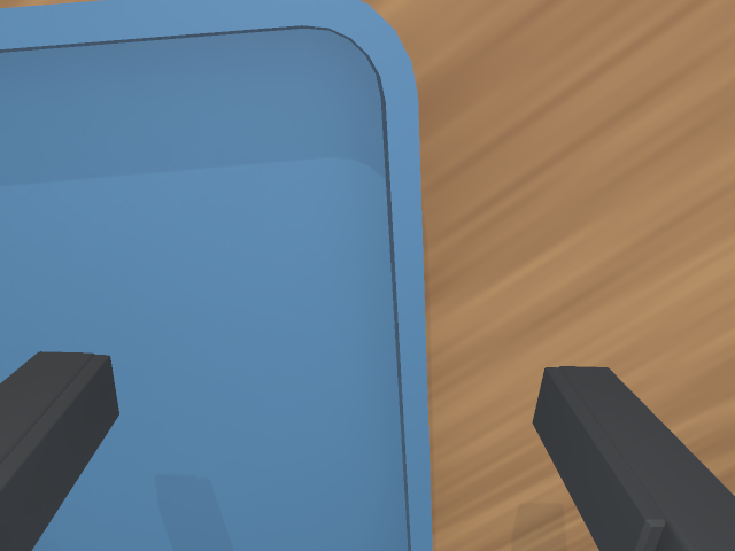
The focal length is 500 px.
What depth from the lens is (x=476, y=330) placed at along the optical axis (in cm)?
9.9

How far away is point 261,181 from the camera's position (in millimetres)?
82

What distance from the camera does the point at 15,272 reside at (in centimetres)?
8.5

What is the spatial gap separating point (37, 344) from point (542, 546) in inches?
4.82

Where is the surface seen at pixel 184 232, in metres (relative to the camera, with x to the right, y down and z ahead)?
(-0.031, -0.007, 0.084)

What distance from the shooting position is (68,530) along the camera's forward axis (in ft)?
0.359

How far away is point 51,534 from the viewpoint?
0.109 metres

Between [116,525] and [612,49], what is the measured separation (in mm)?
134

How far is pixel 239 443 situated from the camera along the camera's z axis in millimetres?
103

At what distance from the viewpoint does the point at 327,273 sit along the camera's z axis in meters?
0.089

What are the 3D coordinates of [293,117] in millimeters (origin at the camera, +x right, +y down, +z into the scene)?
(-12, -25, 78)

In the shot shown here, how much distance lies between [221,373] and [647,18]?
0.309 ft

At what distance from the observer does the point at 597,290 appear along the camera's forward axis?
9.7cm

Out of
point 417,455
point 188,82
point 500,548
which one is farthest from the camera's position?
point 500,548

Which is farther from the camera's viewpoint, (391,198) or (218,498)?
(218,498)

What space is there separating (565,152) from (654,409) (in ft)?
0.207

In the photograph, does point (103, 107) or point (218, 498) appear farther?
point (218, 498)
